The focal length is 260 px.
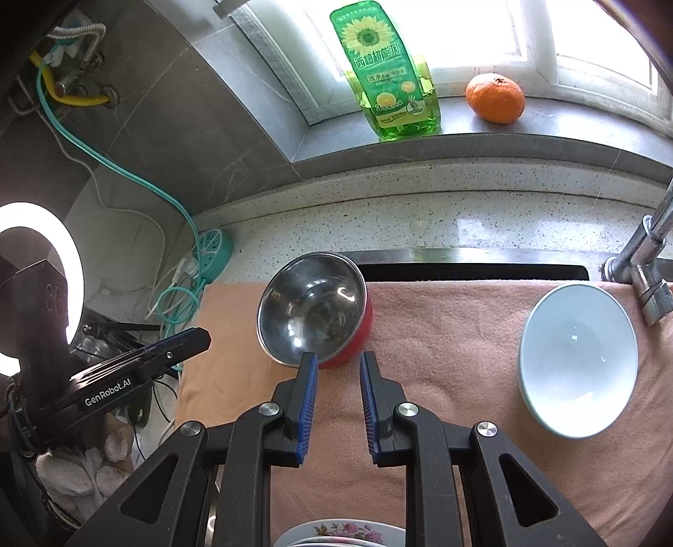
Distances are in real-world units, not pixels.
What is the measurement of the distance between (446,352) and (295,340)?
0.471ft

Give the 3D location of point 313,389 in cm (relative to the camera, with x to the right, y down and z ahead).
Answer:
(-1.0, 3.8, 9.6)

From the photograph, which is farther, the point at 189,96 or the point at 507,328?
the point at 189,96

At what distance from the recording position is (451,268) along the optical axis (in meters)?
0.275

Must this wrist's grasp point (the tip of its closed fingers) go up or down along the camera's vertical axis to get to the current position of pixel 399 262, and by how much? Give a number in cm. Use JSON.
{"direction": "up", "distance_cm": 7.2}

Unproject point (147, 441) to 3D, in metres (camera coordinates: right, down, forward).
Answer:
(-0.417, 0.324, 0.380)

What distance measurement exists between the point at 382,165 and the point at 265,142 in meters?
0.169

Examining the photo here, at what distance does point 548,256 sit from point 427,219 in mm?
163

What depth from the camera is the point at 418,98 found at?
212mm

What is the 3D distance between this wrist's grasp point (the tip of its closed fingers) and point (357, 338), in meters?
0.077

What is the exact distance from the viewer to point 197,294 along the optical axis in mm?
433

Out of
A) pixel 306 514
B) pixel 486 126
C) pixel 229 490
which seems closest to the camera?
pixel 229 490

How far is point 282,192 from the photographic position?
39.8 centimetres

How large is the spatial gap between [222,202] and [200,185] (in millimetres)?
61

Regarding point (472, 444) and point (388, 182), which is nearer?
point (472, 444)

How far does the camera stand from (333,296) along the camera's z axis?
10.16 inches

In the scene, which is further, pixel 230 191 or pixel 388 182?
pixel 230 191

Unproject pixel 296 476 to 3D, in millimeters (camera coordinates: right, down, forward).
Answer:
(-43, 188, 215)

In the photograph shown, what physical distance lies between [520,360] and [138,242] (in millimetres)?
649

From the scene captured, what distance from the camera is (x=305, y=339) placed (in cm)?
25.3

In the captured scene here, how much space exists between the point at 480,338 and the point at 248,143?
0.382 m

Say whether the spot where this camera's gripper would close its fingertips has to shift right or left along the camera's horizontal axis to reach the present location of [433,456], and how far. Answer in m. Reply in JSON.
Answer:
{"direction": "right", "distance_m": 0.024}

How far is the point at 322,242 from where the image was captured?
375 mm

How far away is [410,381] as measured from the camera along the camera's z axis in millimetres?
214

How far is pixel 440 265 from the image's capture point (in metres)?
0.281

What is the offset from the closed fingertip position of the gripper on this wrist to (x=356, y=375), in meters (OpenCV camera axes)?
(0.016, 0.042, 0.108)

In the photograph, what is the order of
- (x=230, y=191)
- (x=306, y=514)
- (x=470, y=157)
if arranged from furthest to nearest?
(x=230, y=191) > (x=470, y=157) > (x=306, y=514)
